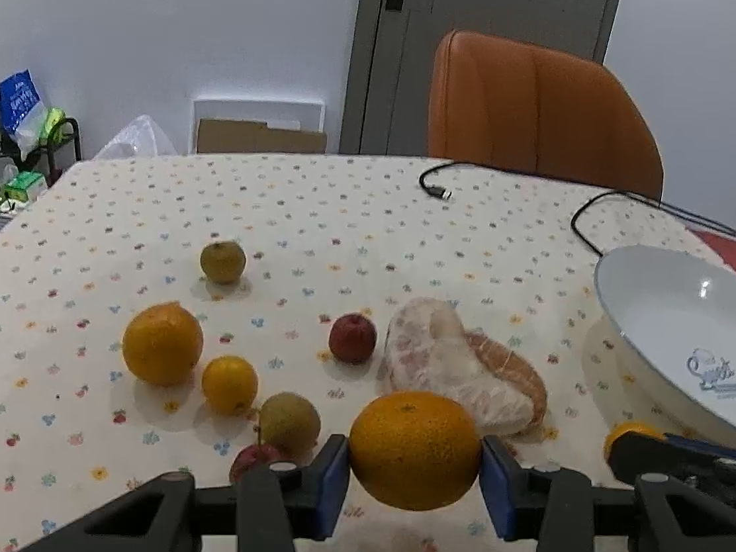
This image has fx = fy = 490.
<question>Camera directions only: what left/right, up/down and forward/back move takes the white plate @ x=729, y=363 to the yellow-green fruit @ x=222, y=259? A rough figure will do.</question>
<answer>left 339 mm; up 66 mm; back 26 mm</answer>
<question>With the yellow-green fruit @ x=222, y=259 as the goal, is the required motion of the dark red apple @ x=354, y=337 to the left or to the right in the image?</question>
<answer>left</answer>
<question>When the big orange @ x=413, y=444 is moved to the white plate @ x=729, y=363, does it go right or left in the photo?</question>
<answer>right</answer>
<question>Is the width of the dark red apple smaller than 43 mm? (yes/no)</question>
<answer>yes</answer>
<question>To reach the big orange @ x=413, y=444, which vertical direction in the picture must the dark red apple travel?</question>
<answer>down</answer>
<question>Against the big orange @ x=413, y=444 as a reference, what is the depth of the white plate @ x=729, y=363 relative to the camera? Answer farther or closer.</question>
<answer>farther</answer>
